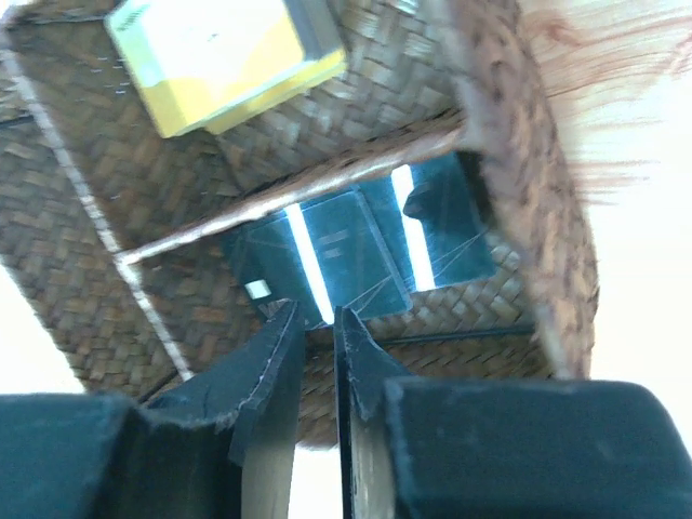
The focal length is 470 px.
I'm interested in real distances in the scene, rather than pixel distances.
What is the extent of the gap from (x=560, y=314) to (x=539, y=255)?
18 mm

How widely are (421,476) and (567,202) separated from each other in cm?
14.0

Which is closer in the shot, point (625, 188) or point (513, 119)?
point (513, 119)

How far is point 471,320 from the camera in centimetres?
21.2

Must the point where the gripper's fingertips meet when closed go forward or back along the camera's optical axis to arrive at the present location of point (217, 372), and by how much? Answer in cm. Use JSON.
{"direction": "back", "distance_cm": 5.8}

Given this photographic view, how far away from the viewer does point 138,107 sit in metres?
0.203

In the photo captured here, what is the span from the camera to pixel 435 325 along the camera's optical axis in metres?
0.223

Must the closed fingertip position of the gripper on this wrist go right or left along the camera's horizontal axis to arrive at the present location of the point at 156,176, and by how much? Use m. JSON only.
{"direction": "left", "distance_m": 0.075}

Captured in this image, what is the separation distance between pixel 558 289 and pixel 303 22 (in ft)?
0.401

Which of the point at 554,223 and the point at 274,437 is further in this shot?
the point at 554,223

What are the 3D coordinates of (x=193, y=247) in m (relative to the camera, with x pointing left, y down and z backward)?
(0.071, -0.006, -0.215)

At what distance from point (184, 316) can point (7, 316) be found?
1.274ft

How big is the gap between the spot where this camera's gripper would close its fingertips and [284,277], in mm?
64

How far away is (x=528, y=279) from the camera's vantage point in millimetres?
110

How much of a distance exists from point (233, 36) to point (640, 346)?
0.644ft

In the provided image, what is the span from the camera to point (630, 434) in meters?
0.032

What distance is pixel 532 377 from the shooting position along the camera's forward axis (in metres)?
0.168

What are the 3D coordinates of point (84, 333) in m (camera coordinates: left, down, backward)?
(0.153, 0.044, -0.268)

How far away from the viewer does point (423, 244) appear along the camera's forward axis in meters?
0.174

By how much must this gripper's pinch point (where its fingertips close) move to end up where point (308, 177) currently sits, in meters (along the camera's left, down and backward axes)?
(0.003, -0.043, 0.001)

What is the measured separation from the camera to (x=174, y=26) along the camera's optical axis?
7.03 inches

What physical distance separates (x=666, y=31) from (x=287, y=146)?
5.79 inches

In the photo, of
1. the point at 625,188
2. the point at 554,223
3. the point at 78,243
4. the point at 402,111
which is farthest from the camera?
the point at 78,243

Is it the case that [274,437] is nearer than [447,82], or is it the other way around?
[274,437]

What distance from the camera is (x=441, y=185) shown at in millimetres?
162

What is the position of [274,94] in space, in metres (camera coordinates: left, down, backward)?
(0.031, -0.072, -0.200)

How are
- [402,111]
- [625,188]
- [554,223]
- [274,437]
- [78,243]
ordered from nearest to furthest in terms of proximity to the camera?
1. [274,437]
2. [554,223]
3. [625,188]
4. [402,111]
5. [78,243]
